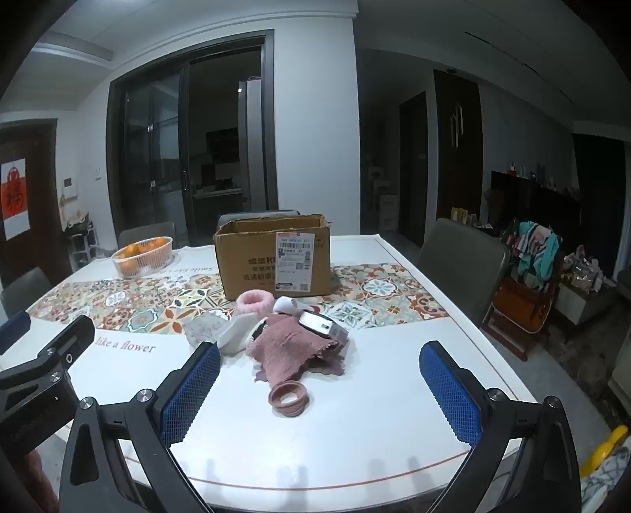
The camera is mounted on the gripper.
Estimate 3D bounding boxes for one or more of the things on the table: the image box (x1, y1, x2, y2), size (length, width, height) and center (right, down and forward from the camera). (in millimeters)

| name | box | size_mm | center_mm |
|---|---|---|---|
| pink cloth | [246, 314, 336, 387] | [102, 70, 64] | [-39, 128, 312] |

